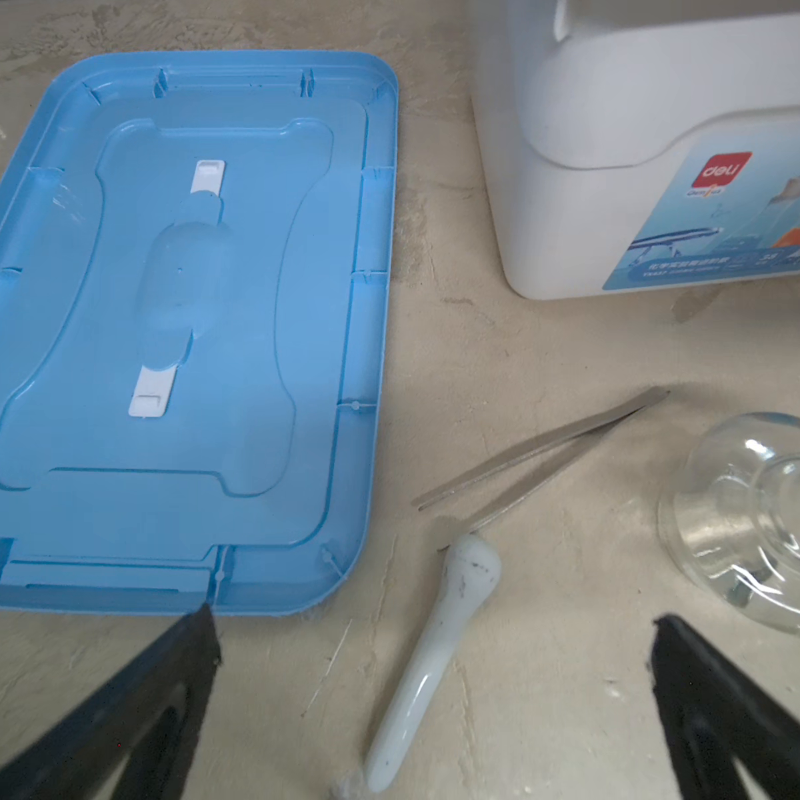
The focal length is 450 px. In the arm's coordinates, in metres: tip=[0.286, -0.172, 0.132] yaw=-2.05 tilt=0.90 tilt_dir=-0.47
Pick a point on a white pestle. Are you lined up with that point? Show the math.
White pestle: pixel (433, 665)
Spot straight below the gripper: (429, 626)
Offset right in the picture ~ 0.002 m
Offset up in the picture ~ -0.012 m
Picture right, in the arm's axes = (cos(yaw), sin(yaw)) = (cos(-2.05), sin(-2.05)) = (-0.461, -0.887)
Picture up, in the arm's axes = (-sin(yaw), cos(yaw)) = (0.887, -0.461)
Move = offset right * picture right + offset up * picture up = 0.002 * (-0.461, -0.887) + (-0.012) * (0.887, -0.461) = (-0.012, 0.004) m
Goal = tip + move = (0.286, -0.172) + (-0.012, 0.004) = (0.274, -0.168) m
Length of the move = sqrt((-0.012)**2 + 0.004**2) = 0.013 m
Lined up (within 0.02 m)? 0.013 < 0.02, so yes
